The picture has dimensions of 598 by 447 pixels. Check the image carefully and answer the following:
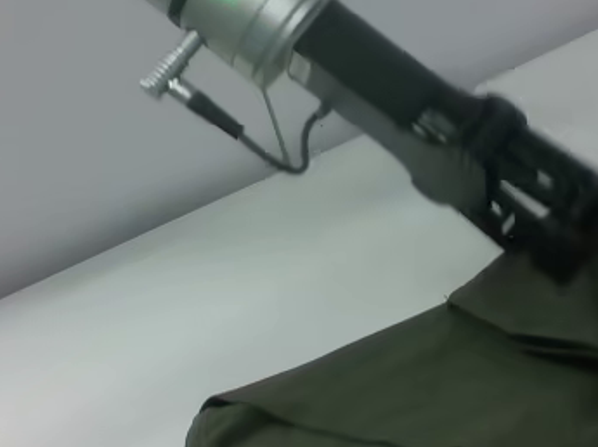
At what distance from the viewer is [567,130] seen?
82.4 cm

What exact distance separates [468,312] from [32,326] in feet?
1.191

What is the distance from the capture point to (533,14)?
104.2 cm

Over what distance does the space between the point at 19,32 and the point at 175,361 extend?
0.341 m

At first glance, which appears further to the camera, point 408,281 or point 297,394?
point 408,281

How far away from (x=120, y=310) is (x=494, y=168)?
369 millimetres

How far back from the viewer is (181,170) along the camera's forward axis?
943mm

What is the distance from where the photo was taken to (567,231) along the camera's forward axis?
0.498 metres

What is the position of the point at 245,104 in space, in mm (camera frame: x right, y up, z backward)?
(-49, 108, -950)

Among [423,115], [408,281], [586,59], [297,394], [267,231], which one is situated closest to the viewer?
[423,115]

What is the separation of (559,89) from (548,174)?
1.457 feet

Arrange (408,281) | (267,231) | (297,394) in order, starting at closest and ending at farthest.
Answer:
1. (297,394)
2. (408,281)
3. (267,231)

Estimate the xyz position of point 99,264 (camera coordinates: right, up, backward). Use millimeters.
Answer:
(-169, -35, -883)

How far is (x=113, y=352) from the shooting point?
0.715 metres

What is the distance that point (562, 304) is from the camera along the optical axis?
1.893 feet

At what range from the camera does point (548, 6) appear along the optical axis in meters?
1.047

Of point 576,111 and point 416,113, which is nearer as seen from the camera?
point 416,113

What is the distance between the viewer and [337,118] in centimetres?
98.9

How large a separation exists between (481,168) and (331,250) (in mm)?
271

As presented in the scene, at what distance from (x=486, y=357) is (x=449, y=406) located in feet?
0.136

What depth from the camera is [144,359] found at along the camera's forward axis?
2.259ft

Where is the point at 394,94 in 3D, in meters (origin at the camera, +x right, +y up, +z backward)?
(0.045, 0.061, -0.499)

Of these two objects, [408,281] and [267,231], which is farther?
[267,231]
